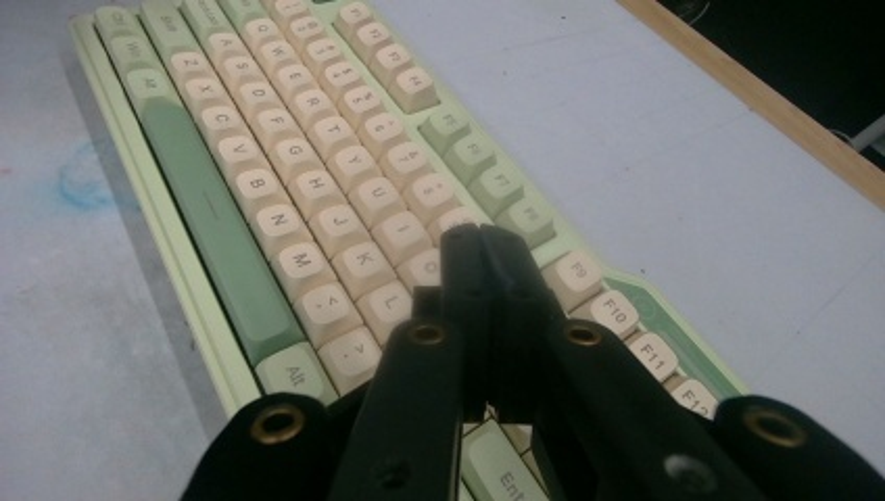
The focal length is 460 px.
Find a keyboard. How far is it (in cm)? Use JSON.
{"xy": [307, 155], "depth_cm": 18.0}
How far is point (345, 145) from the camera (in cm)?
18.8
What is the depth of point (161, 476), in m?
0.137
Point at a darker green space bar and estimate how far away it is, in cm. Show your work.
Position in the image: (245, 282)
Edges: (192, 238), (239, 215)
Apparent size = √((239 − 192)² + (238 − 215)²) = 52 px
True size ≈ 1.7 cm
Distance from the camera = focal length × true size ÷ apparent size = 460 × 1.7 ÷ 52 = 15.0 cm
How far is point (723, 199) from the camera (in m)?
0.270
